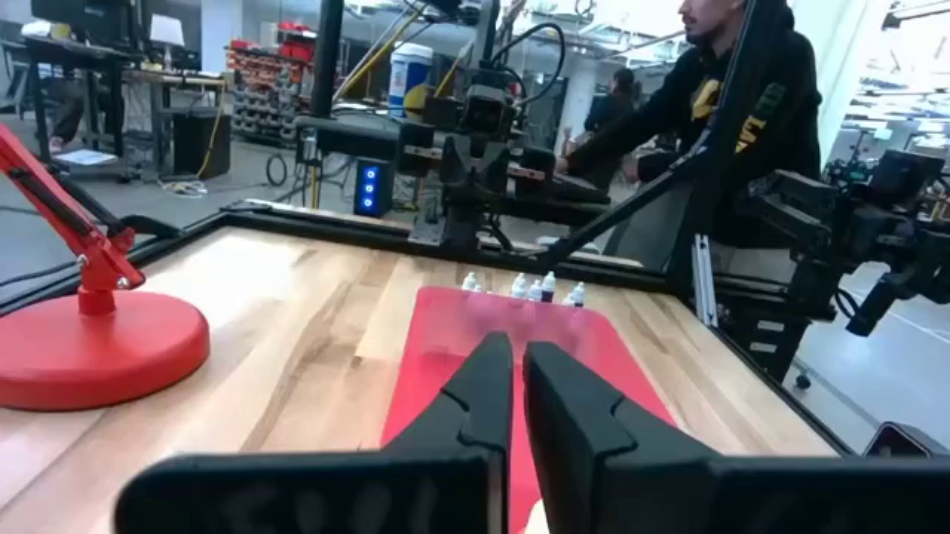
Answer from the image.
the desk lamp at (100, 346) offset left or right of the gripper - left by 11.3 inches
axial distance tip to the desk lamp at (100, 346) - 8.3 inches
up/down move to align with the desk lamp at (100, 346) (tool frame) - down by 4.5 inches
